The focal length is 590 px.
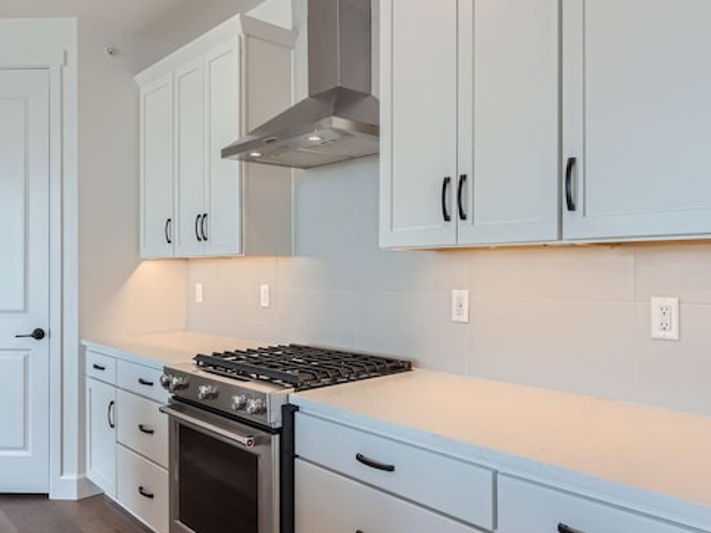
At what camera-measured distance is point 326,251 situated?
9.21 feet

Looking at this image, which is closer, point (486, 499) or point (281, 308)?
point (486, 499)

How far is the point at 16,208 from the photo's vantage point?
11.2 feet

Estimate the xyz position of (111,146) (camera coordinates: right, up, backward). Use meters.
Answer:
(-1.43, 0.70, -3.50)

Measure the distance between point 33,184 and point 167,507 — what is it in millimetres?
1990

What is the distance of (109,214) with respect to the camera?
3.49 metres

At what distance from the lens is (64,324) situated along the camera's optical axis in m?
3.38

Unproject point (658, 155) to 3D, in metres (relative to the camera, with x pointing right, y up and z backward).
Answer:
(0.71, 0.26, -1.39)

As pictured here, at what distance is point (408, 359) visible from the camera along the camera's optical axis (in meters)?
2.41

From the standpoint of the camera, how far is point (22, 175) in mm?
3403

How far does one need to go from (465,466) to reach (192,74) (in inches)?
96.9

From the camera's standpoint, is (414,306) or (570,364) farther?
(414,306)

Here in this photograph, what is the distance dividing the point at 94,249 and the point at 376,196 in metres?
1.82

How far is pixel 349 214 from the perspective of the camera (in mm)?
2682

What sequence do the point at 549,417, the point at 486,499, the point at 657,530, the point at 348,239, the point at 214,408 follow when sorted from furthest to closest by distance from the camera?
the point at 348,239, the point at 214,408, the point at 549,417, the point at 486,499, the point at 657,530

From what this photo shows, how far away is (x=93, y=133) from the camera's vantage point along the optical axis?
11.2ft

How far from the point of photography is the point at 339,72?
247 centimetres

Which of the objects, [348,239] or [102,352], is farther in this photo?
[102,352]

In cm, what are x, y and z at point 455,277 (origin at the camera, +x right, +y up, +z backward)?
(38, -4, -224)

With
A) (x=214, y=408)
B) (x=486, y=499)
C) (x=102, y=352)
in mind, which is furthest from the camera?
(x=102, y=352)

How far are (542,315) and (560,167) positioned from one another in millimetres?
589

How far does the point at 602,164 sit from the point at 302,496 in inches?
52.3

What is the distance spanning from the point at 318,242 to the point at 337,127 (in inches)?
33.7
